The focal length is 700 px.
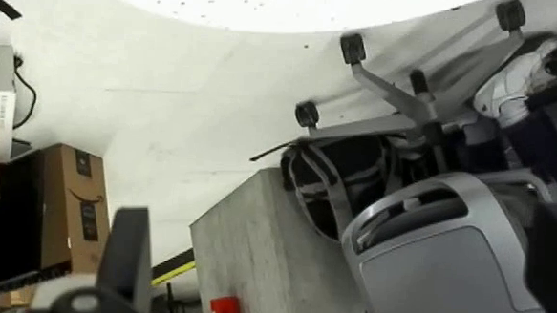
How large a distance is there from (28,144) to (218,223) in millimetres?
1212

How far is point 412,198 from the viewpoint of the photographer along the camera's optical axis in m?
1.91

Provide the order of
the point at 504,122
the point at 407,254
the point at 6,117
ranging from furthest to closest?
1. the point at 504,122
2. the point at 407,254
3. the point at 6,117

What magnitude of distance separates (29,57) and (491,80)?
1.32 meters

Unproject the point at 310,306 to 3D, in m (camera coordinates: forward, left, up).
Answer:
(2.619, -0.113, -0.558)

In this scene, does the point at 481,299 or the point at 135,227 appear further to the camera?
the point at 481,299

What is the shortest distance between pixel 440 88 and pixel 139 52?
39.18 inches

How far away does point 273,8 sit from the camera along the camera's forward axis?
0.46m

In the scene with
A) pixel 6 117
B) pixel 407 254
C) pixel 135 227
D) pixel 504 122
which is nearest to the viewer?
pixel 135 227

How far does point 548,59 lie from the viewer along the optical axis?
2057 millimetres

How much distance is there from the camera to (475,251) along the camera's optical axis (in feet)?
5.57

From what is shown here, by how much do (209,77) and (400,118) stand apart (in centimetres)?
78.0

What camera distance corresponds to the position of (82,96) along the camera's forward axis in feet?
5.91

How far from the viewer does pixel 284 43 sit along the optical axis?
5.802 ft

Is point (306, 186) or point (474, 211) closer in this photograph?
point (474, 211)

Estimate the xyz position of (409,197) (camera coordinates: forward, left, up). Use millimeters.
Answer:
(1898, -344, -108)

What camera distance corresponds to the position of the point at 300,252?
271.1 centimetres

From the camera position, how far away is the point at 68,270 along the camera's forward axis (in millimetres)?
1813

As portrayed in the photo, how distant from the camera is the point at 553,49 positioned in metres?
2.04

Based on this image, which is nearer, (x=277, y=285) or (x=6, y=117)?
(x=6, y=117)

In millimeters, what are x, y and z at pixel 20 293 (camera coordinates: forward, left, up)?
(1841, 695, -370)

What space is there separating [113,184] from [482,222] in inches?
52.76

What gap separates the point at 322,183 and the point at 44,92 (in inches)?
47.84
